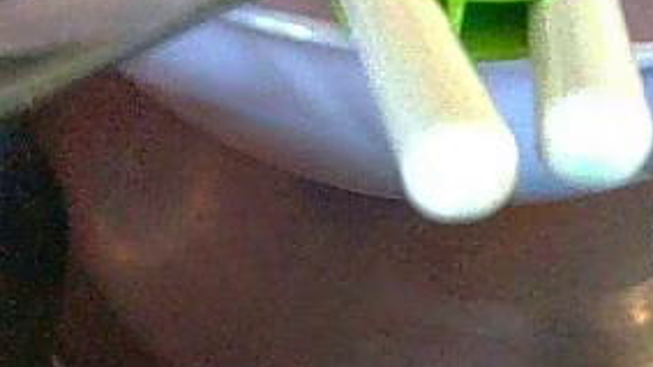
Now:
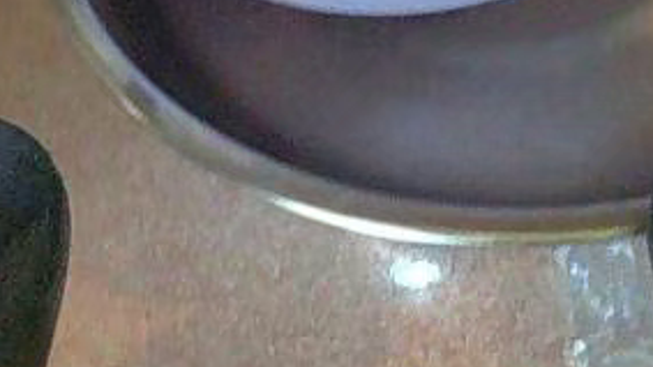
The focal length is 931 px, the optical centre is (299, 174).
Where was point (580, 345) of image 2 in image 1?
out of view
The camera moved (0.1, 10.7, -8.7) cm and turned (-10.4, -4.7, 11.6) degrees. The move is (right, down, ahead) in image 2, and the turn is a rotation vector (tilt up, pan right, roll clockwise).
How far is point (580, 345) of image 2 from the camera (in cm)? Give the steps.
Same point in image 1: out of view, so can't triangulate
Depth by eye ~ 14.9 cm
